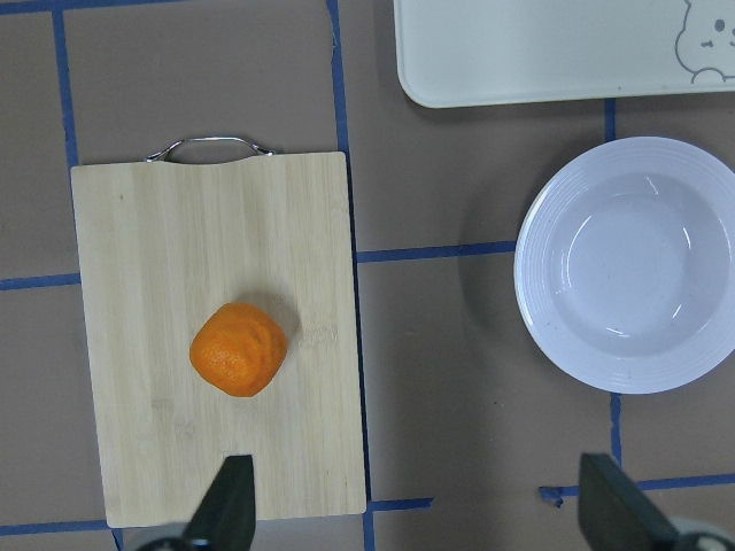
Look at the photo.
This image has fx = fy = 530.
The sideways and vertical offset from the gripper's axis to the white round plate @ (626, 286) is 223 mm right and 14 mm up.
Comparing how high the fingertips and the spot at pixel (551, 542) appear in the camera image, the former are higher.
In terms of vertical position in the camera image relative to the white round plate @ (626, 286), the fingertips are further down.
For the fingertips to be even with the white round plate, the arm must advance 330 mm.
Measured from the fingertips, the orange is 294 mm away.
